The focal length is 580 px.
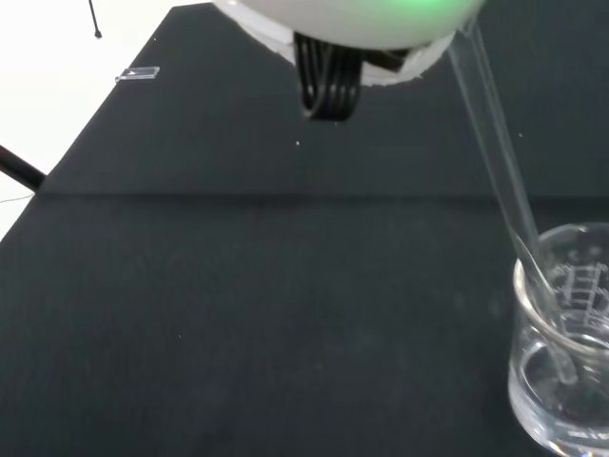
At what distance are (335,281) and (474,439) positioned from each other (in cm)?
13.1

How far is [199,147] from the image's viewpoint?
518 mm

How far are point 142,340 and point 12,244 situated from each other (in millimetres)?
168

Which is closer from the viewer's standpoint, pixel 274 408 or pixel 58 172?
pixel 274 408

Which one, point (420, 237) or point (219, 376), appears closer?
point (219, 376)

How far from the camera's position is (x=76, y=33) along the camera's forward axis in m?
2.49

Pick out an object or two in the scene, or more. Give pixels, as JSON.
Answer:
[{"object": "glass rod", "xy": [508, 194]}, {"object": "beaker", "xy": [563, 343]}]

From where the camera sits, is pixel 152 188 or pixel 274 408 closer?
pixel 274 408

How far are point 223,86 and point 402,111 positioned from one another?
19.0cm

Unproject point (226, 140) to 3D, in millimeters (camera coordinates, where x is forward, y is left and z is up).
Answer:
(518, 72, 79)

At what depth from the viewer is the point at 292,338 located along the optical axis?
0.36 meters

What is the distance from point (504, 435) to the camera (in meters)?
0.30

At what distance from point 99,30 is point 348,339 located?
2453 millimetres

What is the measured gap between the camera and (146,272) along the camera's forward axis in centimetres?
42.3

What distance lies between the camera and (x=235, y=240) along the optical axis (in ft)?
1.41

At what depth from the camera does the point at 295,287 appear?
0.39 m

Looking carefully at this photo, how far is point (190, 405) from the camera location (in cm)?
34.2

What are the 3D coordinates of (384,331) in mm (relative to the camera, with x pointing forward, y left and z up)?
(353, -47, -62)
